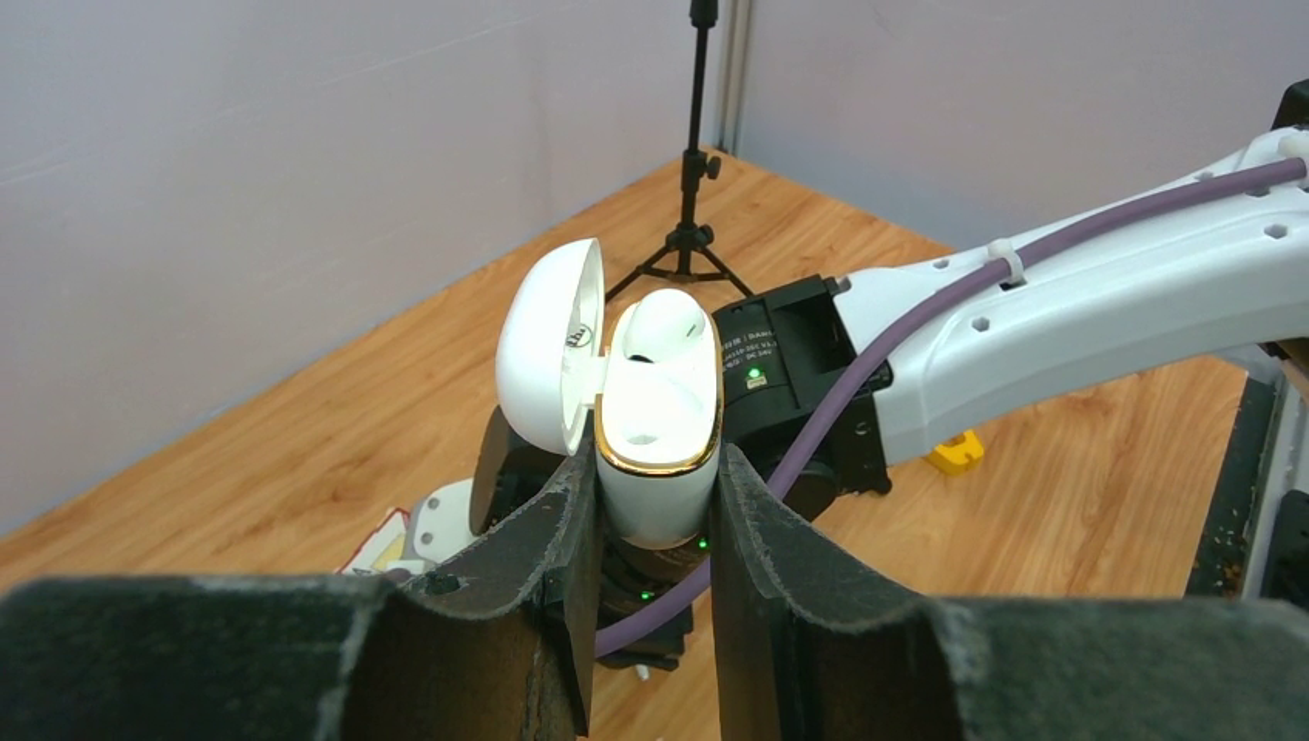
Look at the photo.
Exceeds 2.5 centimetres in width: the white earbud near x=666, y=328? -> nope
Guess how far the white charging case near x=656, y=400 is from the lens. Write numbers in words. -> twelve centimetres
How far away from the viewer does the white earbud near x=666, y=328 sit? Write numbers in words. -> thirteen centimetres
